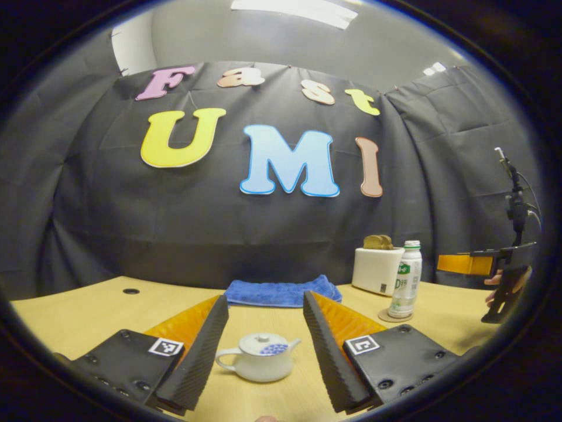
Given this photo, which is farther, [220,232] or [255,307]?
[220,232]

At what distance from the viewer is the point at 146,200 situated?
0.559m

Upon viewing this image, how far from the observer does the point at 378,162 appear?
85.1 centimetres

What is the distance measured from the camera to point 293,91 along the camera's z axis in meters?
0.828

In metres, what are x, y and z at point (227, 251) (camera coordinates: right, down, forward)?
(-0.184, 0.161, 0.615)

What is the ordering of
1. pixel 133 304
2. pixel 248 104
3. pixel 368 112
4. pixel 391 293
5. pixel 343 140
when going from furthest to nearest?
pixel 368 112 → pixel 343 140 → pixel 248 104 → pixel 391 293 → pixel 133 304

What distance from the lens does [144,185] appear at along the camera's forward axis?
0.561 meters

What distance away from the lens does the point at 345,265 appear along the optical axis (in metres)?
0.713

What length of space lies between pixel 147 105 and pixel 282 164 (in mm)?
765

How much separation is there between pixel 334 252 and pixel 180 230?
589 millimetres

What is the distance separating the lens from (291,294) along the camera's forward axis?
20.34 inches

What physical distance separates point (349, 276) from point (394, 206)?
0.460 meters

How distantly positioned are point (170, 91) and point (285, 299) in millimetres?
1171

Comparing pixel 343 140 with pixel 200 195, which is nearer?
pixel 200 195

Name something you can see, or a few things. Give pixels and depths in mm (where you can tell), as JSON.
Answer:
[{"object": "table", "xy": [79, 316]}, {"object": "blue-patterned lid", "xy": [262, 343], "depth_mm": 189}]

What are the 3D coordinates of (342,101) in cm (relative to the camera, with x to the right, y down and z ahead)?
(39.0, -74.4, 90.1)

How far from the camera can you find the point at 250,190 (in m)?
0.658

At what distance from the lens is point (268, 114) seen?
74.9 centimetres
